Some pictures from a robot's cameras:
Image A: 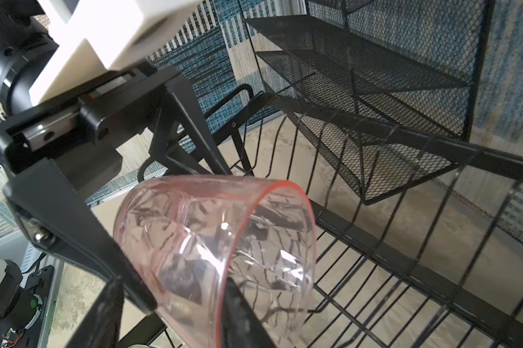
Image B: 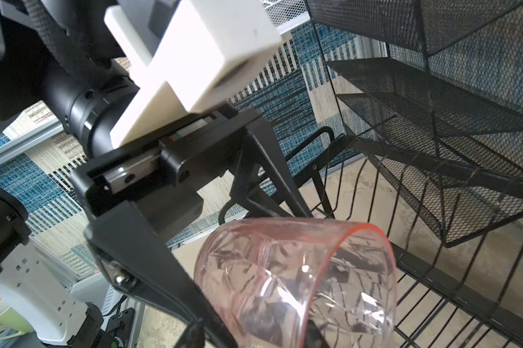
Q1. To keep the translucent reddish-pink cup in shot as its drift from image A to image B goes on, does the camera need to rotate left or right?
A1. right

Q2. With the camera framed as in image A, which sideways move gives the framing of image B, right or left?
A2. left

